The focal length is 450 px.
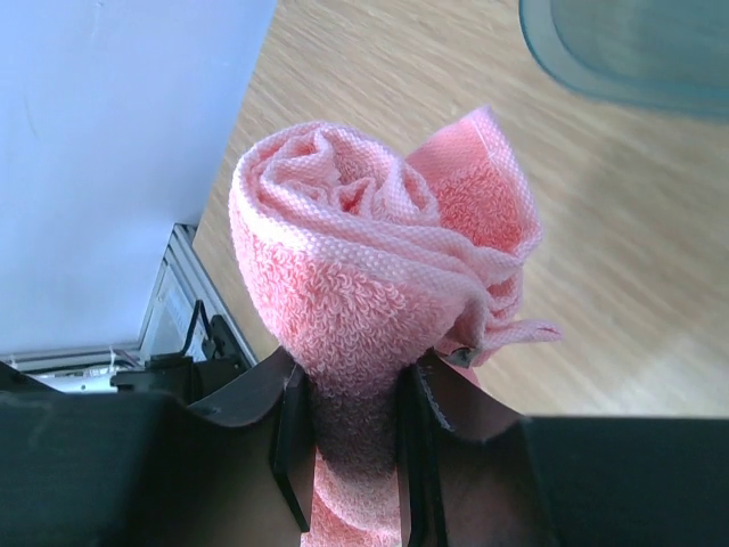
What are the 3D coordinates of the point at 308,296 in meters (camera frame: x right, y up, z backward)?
(-0.012, -0.005, -0.090)

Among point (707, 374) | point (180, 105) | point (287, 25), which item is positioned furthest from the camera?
point (180, 105)

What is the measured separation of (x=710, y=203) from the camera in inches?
9.86

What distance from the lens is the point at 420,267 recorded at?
3.60 inches

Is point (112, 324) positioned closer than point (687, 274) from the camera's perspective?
No

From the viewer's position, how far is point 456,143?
119mm

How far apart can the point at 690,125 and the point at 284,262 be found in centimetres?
27.9

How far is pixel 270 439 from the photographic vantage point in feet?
0.22

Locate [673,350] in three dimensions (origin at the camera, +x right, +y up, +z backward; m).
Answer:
(0.182, -0.046, -0.262)

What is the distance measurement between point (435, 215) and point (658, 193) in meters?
0.23

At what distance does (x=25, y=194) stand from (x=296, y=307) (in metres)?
0.68

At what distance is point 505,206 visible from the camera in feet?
0.38

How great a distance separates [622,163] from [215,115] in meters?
0.58

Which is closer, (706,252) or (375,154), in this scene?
(375,154)

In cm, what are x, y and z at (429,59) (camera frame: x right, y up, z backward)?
(5.6, 18.7, -38.9)

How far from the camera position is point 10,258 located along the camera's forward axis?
0.64 metres

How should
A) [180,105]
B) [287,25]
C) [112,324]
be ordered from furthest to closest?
[112,324]
[180,105]
[287,25]

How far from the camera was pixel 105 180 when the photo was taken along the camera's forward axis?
0.64m

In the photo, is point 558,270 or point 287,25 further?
point 287,25

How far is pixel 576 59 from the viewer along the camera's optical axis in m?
0.23

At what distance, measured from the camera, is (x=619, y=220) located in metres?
0.28

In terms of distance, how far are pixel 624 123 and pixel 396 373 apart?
269 mm

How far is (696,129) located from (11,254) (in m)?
0.80
